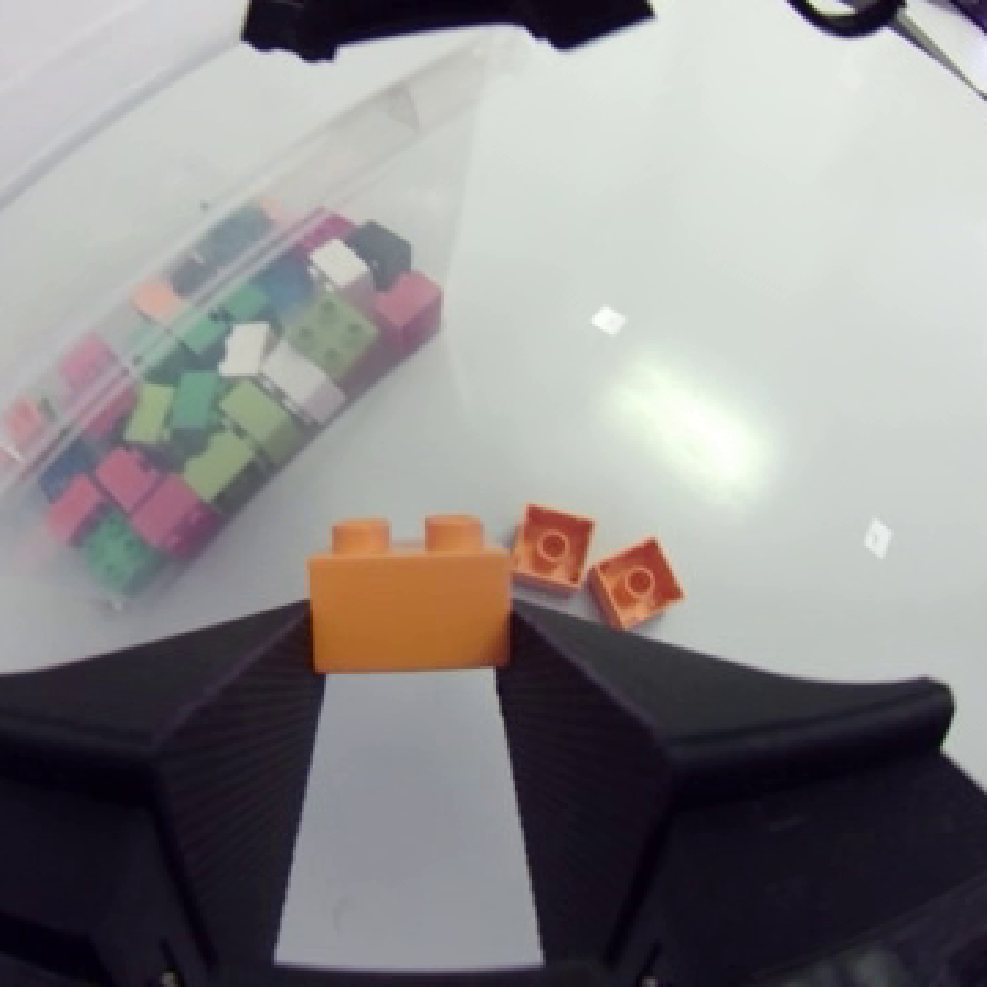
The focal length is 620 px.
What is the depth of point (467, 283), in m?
0.345
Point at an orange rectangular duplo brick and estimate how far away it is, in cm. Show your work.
Pixel: (412, 593)
Edge pixels: (311, 599), (511, 590)
Size in pixels = sqrt((511 - 311)**2 + (599 - 590)**2) = 200 px
Physical size ~ 3.2 cm
Distance = focal length * physical size / size in pixels = 620 * 3.2 / 200 = 9.9 cm
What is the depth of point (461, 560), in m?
0.095
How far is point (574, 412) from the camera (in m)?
0.306
